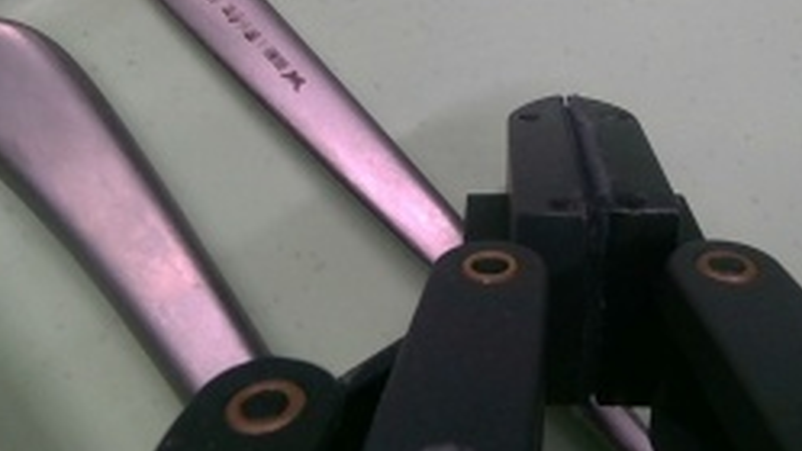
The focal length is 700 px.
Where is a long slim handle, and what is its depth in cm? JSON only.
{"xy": [1, 85], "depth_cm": 9.8}
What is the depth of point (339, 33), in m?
0.12
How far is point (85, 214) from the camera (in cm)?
9.5
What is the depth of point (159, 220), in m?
0.10
